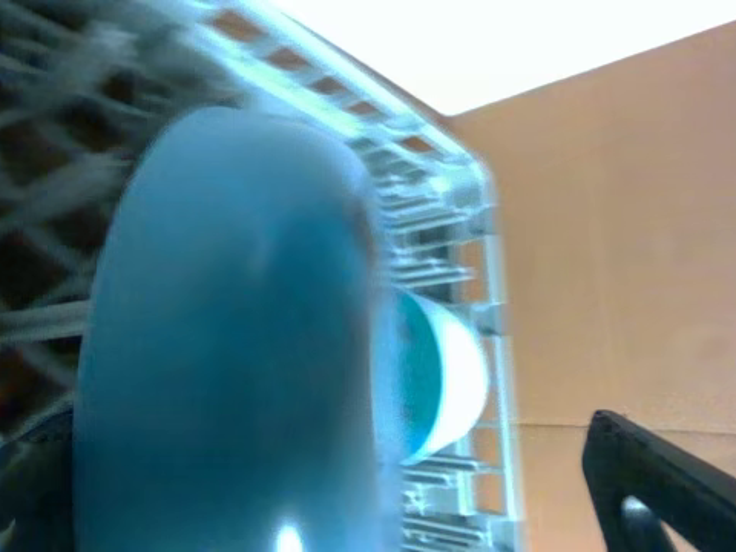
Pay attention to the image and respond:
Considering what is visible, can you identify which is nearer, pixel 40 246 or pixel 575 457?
pixel 575 457

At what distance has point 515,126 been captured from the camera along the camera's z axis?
25.65 inches

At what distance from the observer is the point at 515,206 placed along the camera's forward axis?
0.647 metres

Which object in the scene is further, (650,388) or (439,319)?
(650,388)

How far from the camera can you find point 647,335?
21.89 inches

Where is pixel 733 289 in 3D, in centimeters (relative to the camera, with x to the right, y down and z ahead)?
(36.3, 1.3, 51.5)

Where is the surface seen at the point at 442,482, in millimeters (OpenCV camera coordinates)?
(65, 183, 446)

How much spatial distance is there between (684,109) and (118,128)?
1.833 feet

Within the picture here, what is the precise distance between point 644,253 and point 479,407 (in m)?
0.341

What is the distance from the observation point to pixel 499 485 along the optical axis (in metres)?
0.463

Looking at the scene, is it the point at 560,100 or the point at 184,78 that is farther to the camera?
the point at 560,100

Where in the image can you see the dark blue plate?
(235, 338)

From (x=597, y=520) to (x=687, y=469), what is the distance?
0.84 inches

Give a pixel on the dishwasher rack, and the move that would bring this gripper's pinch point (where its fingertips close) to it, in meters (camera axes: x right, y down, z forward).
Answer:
(474, 262), offset (0.109, -0.047, 0.400)

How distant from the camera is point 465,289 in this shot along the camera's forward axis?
1.633 ft

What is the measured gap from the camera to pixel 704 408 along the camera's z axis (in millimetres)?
523

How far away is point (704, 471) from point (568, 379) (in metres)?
0.568

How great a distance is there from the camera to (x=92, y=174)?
0.852 feet

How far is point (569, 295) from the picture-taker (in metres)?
0.605
